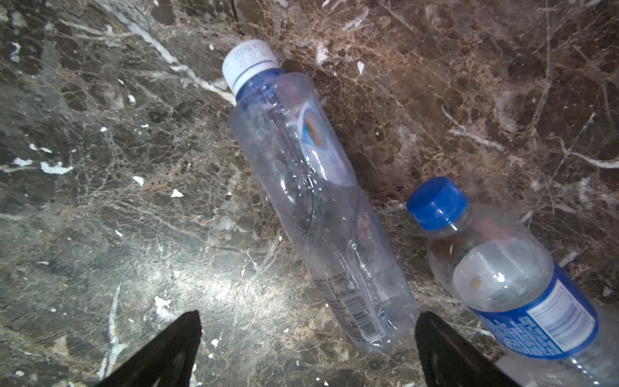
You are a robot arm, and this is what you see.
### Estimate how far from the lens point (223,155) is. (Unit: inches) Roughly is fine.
Its depth is about 6 in.

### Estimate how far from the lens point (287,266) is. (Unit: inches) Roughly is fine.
Its depth is about 7 in.

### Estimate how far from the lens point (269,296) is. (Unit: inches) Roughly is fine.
Its depth is about 7 in.

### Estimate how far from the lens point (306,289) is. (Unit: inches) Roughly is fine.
Its depth is about 7 in.

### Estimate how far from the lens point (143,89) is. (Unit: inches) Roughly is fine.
Its depth is about 6 in.

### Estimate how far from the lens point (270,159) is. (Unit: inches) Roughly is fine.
Its depth is about 5 in.

